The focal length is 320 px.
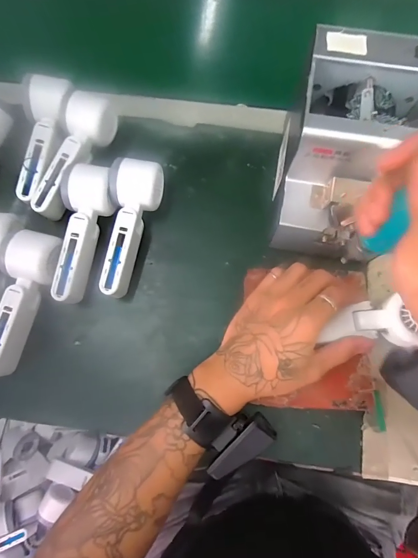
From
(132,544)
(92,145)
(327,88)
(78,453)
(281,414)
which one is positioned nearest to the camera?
(132,544)

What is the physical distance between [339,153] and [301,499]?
447mm

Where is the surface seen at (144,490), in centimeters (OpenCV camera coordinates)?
(-5.5, 18.0, 27.6)

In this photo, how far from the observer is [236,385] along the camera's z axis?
0.29 meters

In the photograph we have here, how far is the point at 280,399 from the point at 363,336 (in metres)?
0.10

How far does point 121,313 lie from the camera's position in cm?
38.9

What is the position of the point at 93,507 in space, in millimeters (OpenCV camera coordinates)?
(-98, 194, 275)

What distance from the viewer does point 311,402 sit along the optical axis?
32.7 cm

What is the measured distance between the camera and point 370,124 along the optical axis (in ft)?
0.90

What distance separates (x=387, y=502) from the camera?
0.45 metres

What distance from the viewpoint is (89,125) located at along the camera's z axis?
40.1cm

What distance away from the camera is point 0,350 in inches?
13.52

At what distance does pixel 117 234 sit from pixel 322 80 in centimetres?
26.5

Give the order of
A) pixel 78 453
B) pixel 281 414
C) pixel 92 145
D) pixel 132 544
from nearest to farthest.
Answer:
pixel 132 544, pixel 281 414, pixel 92 145, pixel 78 453

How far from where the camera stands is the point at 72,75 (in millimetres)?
722

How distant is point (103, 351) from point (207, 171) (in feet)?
0.86

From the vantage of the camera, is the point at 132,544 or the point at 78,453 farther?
the point at 78,453

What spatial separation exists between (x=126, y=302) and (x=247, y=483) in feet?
1.04

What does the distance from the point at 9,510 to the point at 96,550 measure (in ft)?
1.81

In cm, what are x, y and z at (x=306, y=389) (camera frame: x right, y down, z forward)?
(10.0, 11.3, 33.1)

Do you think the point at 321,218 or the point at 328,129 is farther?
the point at 321,218

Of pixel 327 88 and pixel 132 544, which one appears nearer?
pixel 132 544

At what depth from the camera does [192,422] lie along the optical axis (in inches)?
11.10
